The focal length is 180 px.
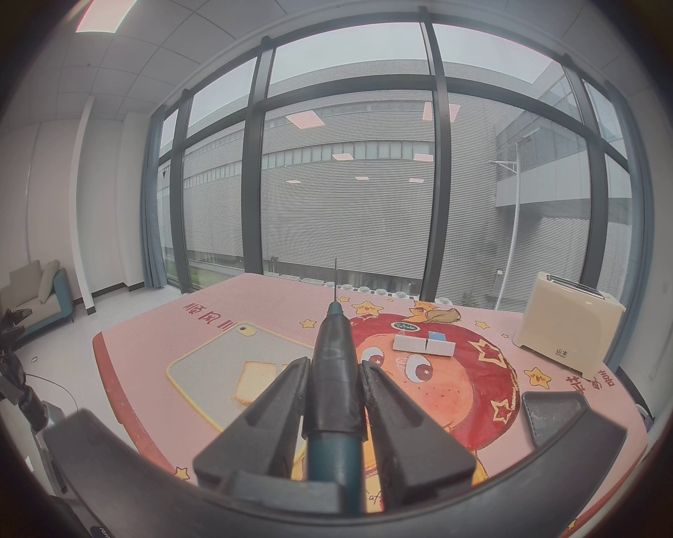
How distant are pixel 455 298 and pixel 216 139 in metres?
2.712

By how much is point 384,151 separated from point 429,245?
0.714 metres

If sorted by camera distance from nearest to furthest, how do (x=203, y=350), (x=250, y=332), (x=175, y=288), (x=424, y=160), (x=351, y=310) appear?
(x=203, y=350) < (x=250, y=332) < (x=351, y=310) < (x=424, y=160) < (x=175, y=288)

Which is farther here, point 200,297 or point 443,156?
point 443,156

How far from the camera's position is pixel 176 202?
6.022 ft

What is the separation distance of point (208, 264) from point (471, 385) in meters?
2.508

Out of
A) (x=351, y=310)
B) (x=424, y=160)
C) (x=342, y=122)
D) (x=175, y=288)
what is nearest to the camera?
(x=351, y=310)

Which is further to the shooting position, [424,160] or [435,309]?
[424,160]

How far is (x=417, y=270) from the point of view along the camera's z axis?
1232 millimetres

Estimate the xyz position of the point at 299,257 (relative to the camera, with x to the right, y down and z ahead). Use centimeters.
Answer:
(-30.5, -9.3, 154.4)

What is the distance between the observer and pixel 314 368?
8.4 centimetres

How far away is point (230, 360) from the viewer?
264 millimetres

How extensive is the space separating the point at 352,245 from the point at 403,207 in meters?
0.461

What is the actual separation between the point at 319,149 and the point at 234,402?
1.527m

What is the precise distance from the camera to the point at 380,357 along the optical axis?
29.9cm

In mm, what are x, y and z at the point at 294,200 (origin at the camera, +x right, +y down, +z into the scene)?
(-327, -561, 1425)

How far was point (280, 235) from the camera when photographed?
5.102 feet

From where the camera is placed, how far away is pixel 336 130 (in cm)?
116.4

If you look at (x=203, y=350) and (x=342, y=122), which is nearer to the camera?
(x=203, y=350)

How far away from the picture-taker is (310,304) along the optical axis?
0.490 meters

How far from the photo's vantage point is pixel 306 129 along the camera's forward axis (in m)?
1.230

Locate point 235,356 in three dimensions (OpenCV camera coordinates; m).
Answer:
(-0.172, 0.151, 0.275)

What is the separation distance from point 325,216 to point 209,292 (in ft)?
3.404
